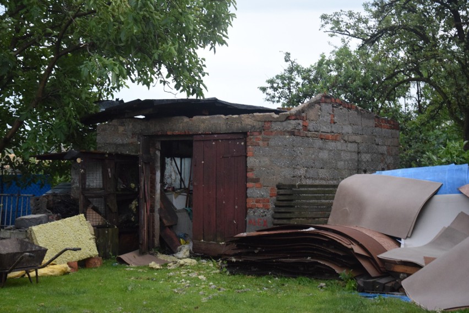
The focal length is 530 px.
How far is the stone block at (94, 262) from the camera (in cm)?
910.2
